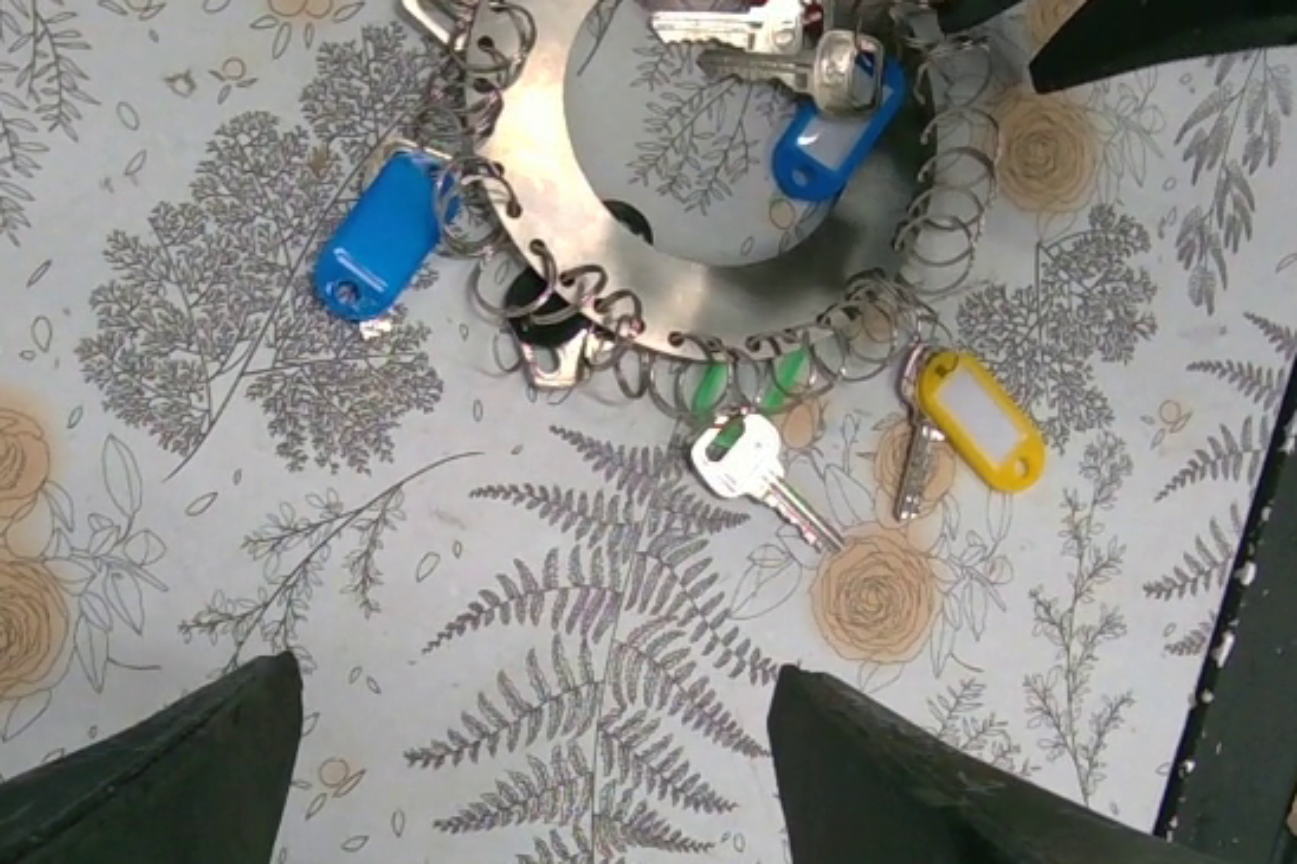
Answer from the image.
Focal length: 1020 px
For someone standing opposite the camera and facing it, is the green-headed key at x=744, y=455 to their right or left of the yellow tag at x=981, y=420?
Right

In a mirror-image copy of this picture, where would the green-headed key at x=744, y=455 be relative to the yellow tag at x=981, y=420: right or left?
Right

